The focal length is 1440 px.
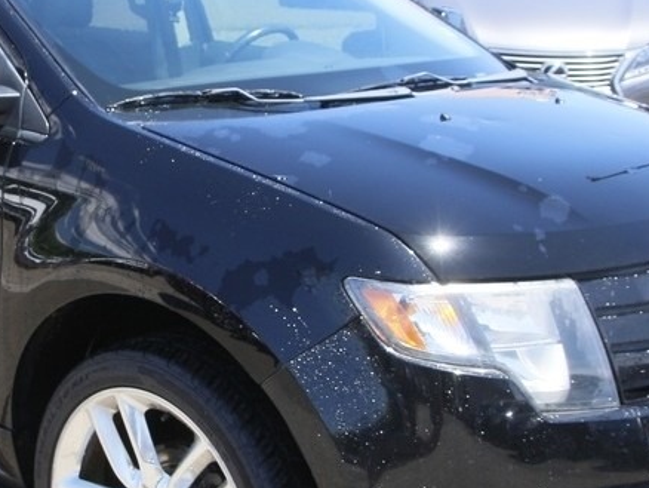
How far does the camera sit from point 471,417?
2.78 metres

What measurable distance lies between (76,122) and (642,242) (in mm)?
1306

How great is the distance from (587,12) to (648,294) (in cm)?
639

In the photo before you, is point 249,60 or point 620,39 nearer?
point 249,60

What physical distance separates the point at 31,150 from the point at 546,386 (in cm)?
136

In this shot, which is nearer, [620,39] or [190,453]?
[190,453]

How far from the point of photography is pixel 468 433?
9.11 ft

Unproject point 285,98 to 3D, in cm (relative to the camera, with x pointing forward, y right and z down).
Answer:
(361, -10, -36)

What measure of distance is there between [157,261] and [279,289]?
1.05 ft

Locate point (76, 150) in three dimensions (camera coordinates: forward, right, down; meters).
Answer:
(3.31, -0.58, -0.22)

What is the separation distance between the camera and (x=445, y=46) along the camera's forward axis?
4.37 metres

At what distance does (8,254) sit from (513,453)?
1328mm

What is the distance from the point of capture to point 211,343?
122 inches

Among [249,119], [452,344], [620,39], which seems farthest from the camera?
[620,39]

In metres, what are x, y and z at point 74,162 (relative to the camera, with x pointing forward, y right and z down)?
(3.30, -0.58, -0.19)

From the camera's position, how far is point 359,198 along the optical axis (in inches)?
118

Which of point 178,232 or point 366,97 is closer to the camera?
point 178,232

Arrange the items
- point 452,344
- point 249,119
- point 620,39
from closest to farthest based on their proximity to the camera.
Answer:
point 452,344 < point 249,119 < point 620,39

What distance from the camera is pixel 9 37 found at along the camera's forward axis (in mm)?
3541

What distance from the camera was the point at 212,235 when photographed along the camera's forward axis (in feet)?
9.89

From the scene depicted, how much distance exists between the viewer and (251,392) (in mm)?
2996

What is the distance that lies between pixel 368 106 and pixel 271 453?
1.03 metres

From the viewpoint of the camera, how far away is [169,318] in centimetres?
319
